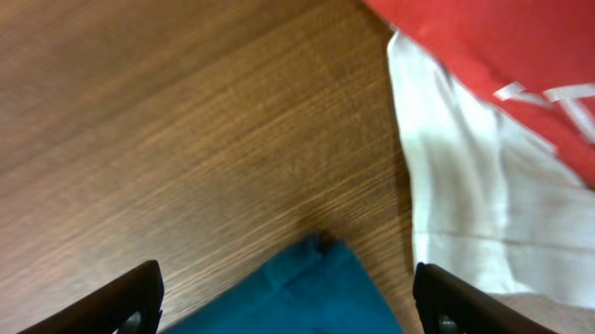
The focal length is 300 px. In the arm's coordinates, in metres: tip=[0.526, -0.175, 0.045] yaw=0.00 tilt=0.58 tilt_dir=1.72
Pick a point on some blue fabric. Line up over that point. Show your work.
Blue fabric: at (310, 293)
Going straight down, the gripper lands at: (305, 252)
Error right in the image ≈ 0.003 m
Error up in the image ≈ -0.019 m
Image right, in the arm's axes = (cos(yaw), sin(yaw)) = (cos(0.00), sin(0.00)) = (1.000, 0.000)
Image up, in the arm's axes = (-sin(yaw), cos(yaw)) = (0.000, 1.000)
Move = error right * image right + error up * image up = 0.003 * (1.000, 0.000) + (-0.019) * (0.000, 1.000) = (0.003, -0.019) m
Goal = tip + move = (0.526, -0.175) + (0.003, -0.019) = (0.529, -0.194) m
Length of the move = sqrt(0.003^2 + (-0.019)^2) = 0.019 m
Lined up before the move (within 0.02 m)? 0.019 < 0.02, so yes
